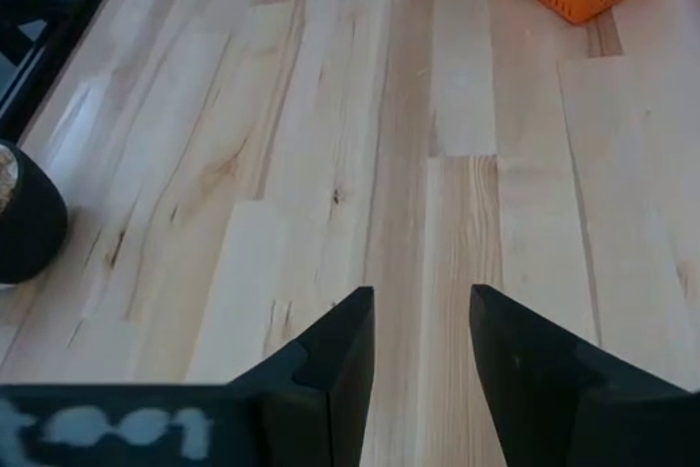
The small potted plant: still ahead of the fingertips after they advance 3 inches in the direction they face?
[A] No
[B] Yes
B
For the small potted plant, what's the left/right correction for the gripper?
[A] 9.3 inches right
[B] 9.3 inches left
B
